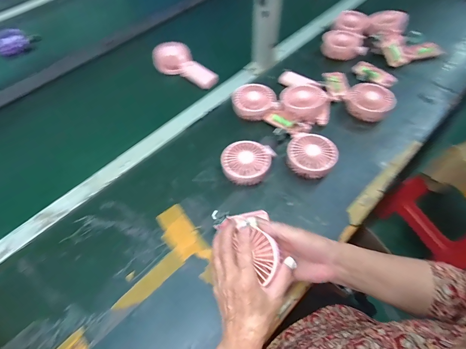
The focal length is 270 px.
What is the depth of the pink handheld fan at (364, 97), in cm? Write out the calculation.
Edge pixels: (322, 76), (396, 100)
Actual span ≈ 17.5 cm
Span in pixels = √((396 − 322)² + (100 − 76)²) = 78 px
Distance = focal length × actual span ÷ span in pixels = 270 × 17.5 ÷ 78 = 60.6 cm
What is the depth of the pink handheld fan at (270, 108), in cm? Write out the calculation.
Edge pixels: (231, 99), (311, 125)
Actual span ≈ 18.7 cm
Span in pixels = √((311 − 231)² + (125 − 99)²) = 84 px
Distance = focal length × actual span ÷ span in pixels = 270 × 18.7 ÷ 84 = 60.1 cm
